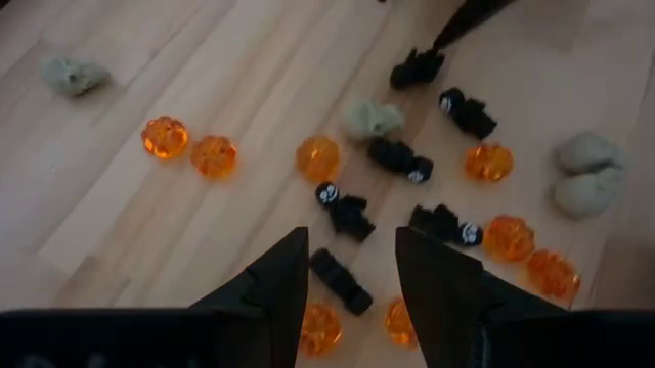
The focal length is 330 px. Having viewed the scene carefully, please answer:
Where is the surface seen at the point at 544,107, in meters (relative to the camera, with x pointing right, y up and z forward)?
(0.128, 0.047, 0.196)

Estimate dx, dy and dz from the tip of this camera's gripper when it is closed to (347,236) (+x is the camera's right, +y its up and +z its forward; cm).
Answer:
(-0.1, -0.6, 5.8)

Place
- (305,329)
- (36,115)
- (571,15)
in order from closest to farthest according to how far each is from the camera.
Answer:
(305,329), (36,115), (571,15)

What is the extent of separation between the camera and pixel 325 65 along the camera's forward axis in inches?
8.00

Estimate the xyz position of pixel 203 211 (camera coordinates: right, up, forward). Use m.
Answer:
(-0.065, -0.012, 0.171)

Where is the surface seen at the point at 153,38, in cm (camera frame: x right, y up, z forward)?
(-11.2, 9.4, 20.8)

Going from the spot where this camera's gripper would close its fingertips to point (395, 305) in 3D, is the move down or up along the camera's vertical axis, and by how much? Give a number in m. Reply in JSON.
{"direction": "down", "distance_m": 0.034}

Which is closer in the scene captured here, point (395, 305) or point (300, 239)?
point (300, 239)

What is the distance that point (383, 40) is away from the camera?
21.0cm

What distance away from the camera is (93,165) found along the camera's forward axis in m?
0.178

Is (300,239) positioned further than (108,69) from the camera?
No

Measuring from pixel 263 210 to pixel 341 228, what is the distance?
0.042 m

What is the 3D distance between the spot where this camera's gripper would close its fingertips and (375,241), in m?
0.060

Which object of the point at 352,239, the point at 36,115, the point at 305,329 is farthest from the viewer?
the point at 36,115

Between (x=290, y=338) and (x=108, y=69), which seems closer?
(x=290, y=338)

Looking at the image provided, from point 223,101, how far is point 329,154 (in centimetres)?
7.3

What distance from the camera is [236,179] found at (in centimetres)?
17.7

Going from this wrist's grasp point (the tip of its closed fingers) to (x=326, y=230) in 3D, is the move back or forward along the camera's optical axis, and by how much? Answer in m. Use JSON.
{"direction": "forward", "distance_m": 0.059}

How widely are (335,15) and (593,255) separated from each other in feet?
0.666

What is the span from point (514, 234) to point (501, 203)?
0.77 inches

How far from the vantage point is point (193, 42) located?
0.681 feet

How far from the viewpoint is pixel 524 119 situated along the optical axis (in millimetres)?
193

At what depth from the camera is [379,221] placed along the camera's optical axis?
0.561ft

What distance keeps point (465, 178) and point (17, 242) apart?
23.2 cm

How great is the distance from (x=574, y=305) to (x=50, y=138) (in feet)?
0.946

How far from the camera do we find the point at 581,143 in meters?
0.172

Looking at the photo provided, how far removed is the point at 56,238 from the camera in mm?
165
